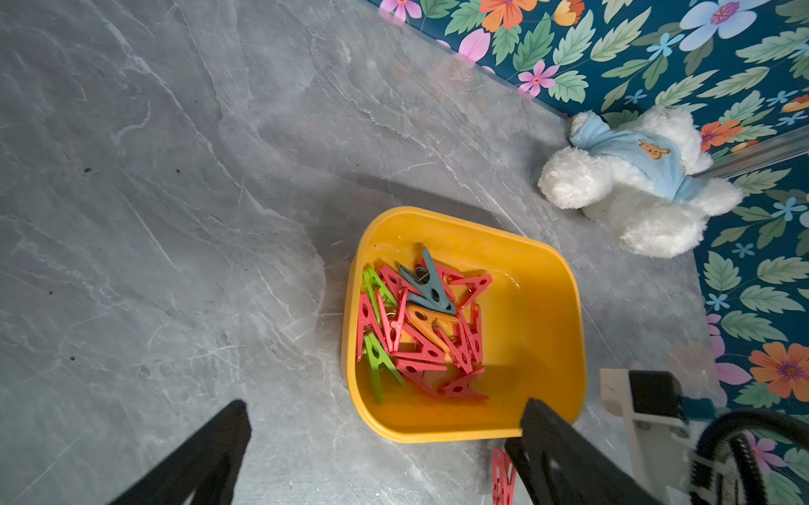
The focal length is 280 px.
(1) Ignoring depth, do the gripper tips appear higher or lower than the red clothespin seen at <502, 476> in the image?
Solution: Higher
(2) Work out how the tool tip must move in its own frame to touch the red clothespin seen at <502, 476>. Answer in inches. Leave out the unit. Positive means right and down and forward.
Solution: 4.2, 8.4, 3.5
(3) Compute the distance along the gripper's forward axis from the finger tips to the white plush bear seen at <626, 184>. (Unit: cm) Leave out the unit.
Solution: 31.7
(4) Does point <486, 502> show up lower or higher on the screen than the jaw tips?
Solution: Lower
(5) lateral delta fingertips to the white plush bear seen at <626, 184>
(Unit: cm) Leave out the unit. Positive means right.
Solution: 31.7
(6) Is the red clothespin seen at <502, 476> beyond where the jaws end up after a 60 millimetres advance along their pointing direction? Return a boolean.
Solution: True
